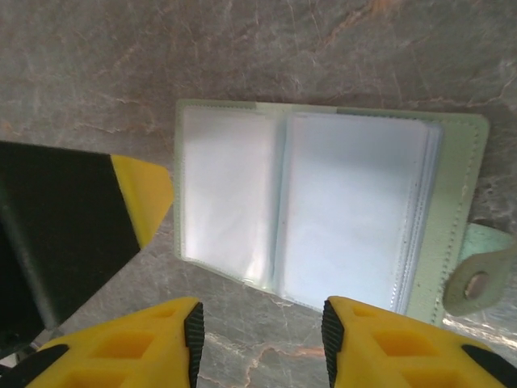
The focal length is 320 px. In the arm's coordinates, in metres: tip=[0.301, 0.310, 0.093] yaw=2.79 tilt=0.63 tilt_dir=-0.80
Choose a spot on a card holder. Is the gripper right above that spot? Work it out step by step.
Card holder: pixel (338, 201)
Going straight down, the gripper lands at: (339, 244)
Offset right in the image: about -0.001 m
Offset up in the image: about 0.020 m
Image right, in the arm's axes = (cos(yaw), sin(yaw)) = (cos(2.79), sin(2.79)) = (-0.939, 0.344)
Image up, in the arm's axes = (-sin(yaw), cos(yaw)) = (-0.344, -0.939)
Move = offset right * image right + offset up * image up = -0.001 * (-0.939, 0.344) + 0.020 * (-0.344, -0.939) = (-0.006, -0.019) m
New position = tip + move = (0.301, 0.310) + (-0.006, -0.019) = (0.295, 0.291) m
Length of the move = sqrt((-0.006)^2 + (-0.019)^2) = 0.01992 m
Lined up (within 0.02 m)? 0.01992 < 0.02, so yes
